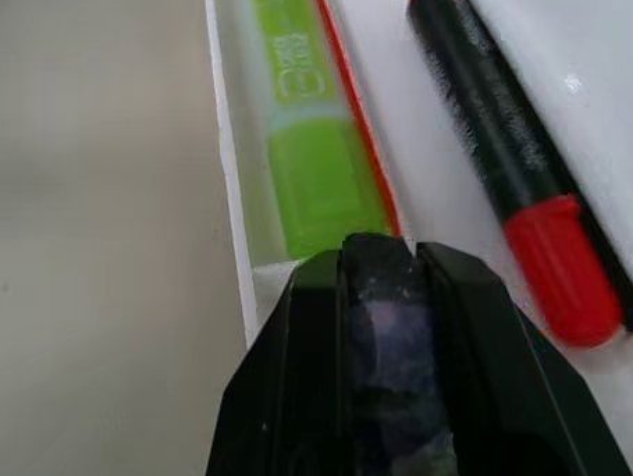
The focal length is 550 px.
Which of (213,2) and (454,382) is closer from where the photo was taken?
(454,382)

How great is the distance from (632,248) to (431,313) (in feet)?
0.26

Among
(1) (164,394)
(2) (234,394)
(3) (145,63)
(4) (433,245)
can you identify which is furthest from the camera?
(3) (145,63)

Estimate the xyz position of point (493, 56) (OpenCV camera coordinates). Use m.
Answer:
(0.052, -0.053, 0.157)

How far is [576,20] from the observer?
15.2 cm

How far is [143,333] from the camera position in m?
0.13

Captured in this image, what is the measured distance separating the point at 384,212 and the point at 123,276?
6.8cm

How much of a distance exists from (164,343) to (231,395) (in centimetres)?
7.2

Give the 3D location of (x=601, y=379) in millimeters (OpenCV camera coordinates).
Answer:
(66, 33, 125)

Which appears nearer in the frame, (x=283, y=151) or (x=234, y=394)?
(x=234, y=394)

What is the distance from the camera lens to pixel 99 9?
0.20 metres

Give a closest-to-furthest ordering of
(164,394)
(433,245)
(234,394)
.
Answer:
(234,394), (433,245), (164,394)

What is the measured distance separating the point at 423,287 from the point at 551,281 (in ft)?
0.19

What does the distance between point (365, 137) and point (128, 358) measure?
0.08 metres

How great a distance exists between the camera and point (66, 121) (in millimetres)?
170

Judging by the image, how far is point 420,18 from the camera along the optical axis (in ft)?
0.57

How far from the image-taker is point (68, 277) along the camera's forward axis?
0.14 meters

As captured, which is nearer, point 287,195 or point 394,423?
point 394,423

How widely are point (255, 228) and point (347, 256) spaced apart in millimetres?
65

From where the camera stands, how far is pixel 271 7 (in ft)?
0.57

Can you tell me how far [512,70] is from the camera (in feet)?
0.51

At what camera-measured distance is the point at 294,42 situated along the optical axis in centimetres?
16.4

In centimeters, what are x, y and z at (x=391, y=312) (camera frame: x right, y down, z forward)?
(1.1, 1.0, 7.8)
